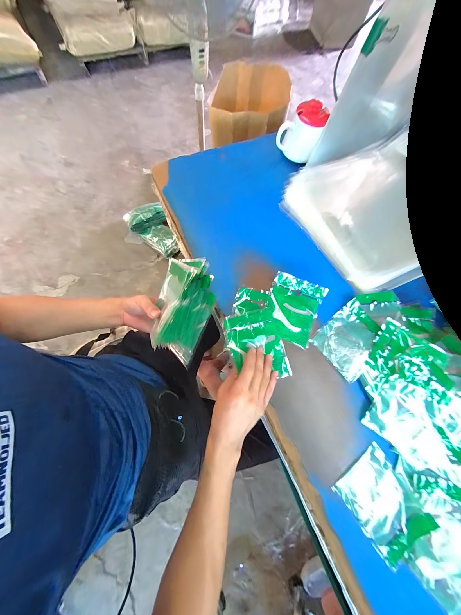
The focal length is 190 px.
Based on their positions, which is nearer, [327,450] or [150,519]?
[327,450]

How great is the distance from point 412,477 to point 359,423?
0.12 metres

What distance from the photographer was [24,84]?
59.14 inches

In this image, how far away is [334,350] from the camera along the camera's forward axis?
15.53 inches

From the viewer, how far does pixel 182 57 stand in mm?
1341

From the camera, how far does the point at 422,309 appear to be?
0.42m

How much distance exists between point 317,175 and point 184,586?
0.73 metres

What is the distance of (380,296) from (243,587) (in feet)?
4.30

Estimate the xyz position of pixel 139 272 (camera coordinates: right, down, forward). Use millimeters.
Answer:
(-581, -224, 1239)

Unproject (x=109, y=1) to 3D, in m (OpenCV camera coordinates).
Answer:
(-0.810, -2.042, 1.295)

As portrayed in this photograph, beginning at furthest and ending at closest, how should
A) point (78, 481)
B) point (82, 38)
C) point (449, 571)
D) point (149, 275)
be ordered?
point (82, 38), point (149, 275), point (449, 571), point (78, 481)

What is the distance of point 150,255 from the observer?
1.25 m

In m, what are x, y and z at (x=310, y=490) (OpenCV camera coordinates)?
(0.138, 0.317, 0.335)

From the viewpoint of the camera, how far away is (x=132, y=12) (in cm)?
129.6

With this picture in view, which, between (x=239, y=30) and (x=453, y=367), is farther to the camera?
(x=239, y=30)

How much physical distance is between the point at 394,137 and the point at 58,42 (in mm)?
2639

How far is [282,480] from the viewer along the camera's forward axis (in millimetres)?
936

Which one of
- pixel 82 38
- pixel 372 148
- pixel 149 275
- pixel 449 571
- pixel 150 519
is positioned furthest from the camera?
pixel 82 38

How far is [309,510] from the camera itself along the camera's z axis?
0.34m

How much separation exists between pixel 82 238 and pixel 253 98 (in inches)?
48.06

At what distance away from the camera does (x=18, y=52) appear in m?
1.43

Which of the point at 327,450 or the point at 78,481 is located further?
the point at 327,450

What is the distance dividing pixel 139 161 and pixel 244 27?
1.36 meters
